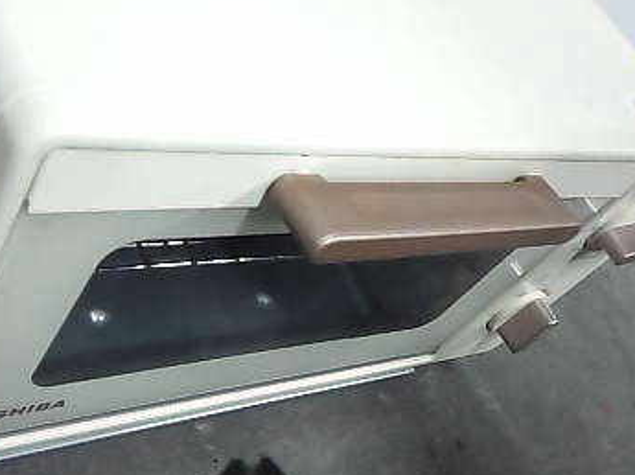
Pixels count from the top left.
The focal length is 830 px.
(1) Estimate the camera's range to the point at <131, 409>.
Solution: 357 millimeters
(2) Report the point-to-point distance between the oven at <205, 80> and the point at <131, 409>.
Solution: 179 millimeters
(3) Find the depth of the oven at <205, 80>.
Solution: 233 millimeters
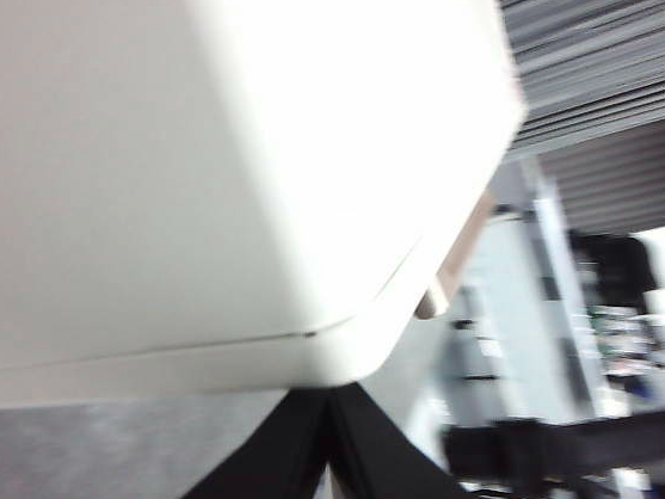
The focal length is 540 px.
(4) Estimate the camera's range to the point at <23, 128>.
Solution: 99 millimeters
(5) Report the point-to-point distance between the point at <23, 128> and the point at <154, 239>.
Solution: 32 millimeters
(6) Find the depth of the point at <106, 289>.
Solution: 109 millimeters
